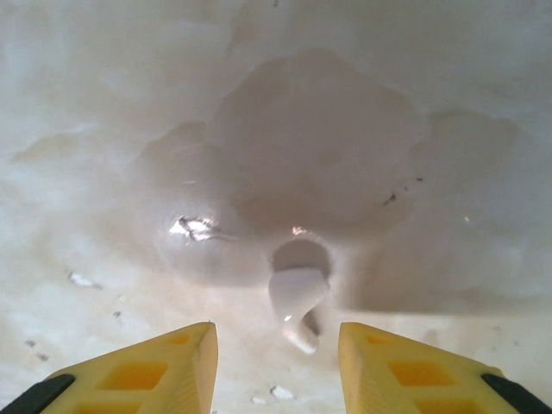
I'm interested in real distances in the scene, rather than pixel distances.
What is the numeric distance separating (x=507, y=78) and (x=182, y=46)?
6.8cm

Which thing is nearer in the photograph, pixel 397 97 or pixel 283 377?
pixel 397 97

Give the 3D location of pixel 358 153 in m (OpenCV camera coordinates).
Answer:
(0.019, -0.013, 0.079)

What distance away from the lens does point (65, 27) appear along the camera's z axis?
7.6cm

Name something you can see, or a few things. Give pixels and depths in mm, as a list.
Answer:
- tiny white earbud (295, 302): 97 mm

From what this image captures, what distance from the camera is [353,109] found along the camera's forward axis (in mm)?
74

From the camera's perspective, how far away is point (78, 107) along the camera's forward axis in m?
0.085

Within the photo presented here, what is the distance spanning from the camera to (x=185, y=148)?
0.085 meters

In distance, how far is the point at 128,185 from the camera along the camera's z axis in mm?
94

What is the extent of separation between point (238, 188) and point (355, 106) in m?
0.035

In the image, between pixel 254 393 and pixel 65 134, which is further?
pixel 254 393

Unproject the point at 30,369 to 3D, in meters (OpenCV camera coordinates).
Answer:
(-0.108, 0.070, 0.147)

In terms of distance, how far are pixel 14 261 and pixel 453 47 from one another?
14.4 cm

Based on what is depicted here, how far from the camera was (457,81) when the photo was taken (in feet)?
0.224

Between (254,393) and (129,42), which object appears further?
(254,393)

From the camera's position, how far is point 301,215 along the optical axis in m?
0.089

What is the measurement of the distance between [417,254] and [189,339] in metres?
0.061

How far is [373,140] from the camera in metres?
0.077
